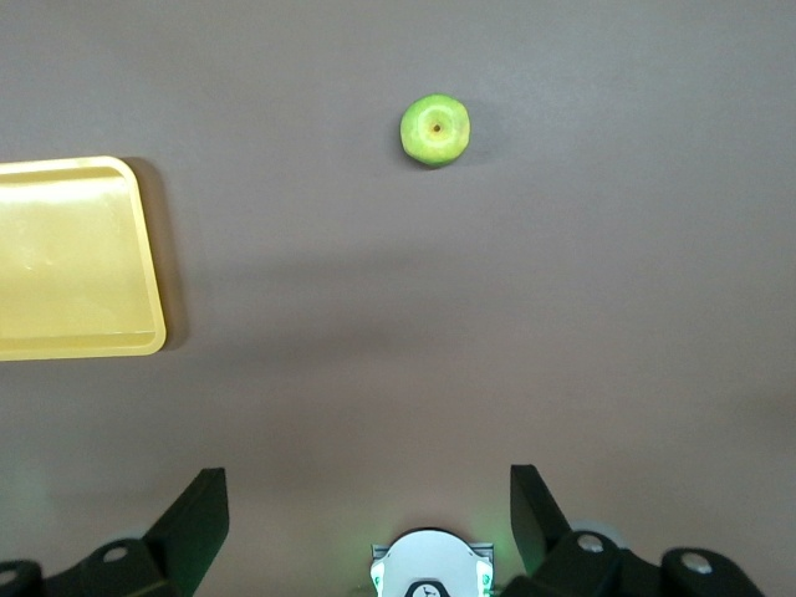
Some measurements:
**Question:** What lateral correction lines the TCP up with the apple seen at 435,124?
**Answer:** Right by 53mm.

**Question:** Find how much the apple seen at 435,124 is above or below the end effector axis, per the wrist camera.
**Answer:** Up by 208mm.

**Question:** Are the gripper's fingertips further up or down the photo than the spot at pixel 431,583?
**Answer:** Up.

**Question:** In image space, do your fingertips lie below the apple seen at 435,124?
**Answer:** Yes.

